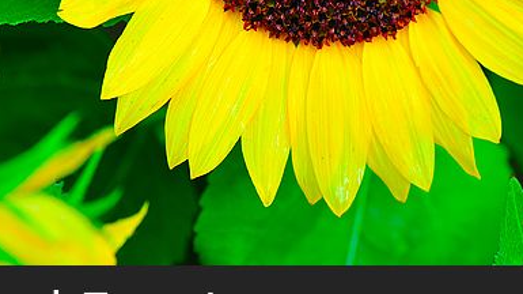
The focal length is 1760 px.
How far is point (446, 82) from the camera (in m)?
0.34
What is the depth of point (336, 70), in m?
0.35
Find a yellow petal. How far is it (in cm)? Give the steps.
Pixel: (337, 124)
Opposite edges: (334, 45), (340, 214)
Span in the image = √((340 - 334)² + (214 - 45)²) = 169 px
Actual span ≈ 3.3 cm
Distance from the camera = focal length × actual span / span in the image = 1760 × 3.3 / 169 = 34.4 cm
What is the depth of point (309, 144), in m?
0.34
